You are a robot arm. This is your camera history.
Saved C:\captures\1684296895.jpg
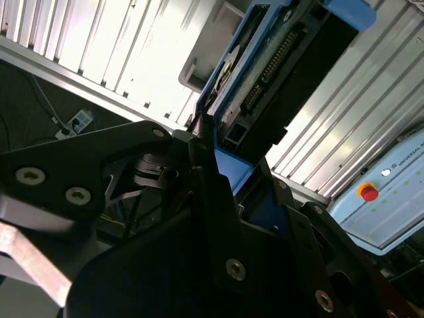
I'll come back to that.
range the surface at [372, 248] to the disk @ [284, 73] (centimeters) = 67.5
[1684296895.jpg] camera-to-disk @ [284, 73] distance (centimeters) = 11.2
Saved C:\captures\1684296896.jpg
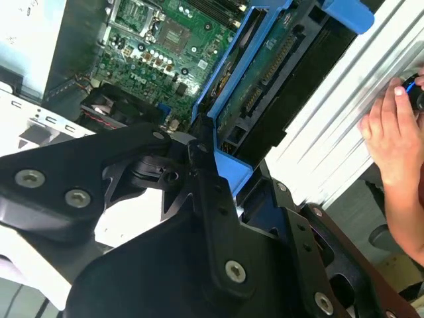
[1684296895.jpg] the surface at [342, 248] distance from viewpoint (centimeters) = 10.2
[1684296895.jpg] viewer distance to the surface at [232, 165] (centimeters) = 12.5
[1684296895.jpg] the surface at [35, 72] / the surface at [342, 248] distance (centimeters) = 50.8
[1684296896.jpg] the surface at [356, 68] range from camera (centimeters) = 43.5
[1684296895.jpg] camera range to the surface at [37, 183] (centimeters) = 6.4
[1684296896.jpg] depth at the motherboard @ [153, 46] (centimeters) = 39.9
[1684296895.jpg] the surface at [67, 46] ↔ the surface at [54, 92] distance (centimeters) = 102.5
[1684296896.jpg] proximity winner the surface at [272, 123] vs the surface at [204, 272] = surface at [204, 272]
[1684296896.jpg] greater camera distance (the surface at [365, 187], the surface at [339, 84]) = surface at [365, 187]
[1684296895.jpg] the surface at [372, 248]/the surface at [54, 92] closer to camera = surface at [372, 248]
